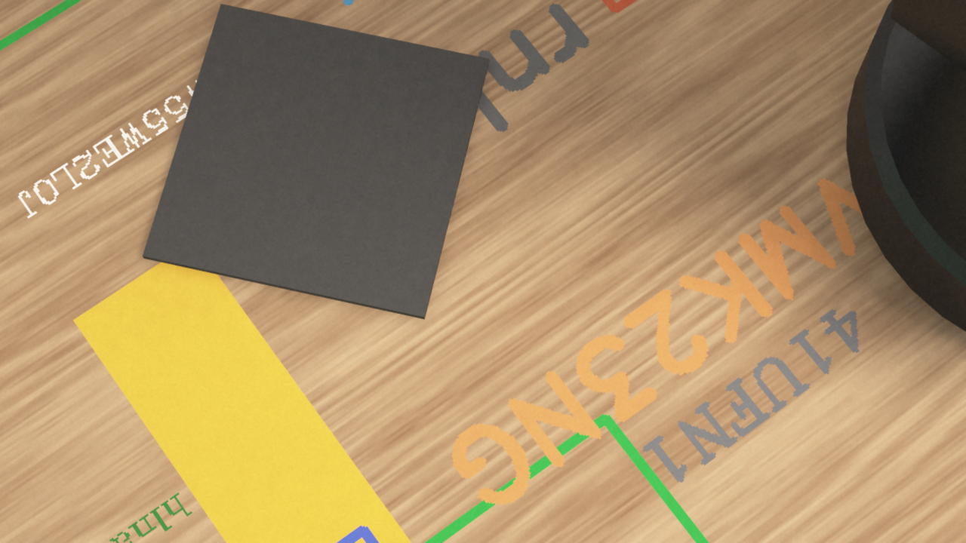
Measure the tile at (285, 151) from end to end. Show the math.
Physical size ≈ 8.6 cm
Opposite edges: (182, 129), (456, 189)
Apparent size = √((456 - 182)² + (189 - 129)²) = 280 px
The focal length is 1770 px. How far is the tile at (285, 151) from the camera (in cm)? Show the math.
Distance = focal length · physical size / apparent size = 1770 · 8.6 / 280 = 54.4 cm
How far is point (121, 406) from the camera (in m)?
0.514
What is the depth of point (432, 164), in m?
0.536
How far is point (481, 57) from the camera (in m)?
0.548
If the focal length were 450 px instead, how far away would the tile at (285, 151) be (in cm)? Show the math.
Distance = focal length · physical size / apparent size = 450 · 8.6 / 280 = 13.8 cm
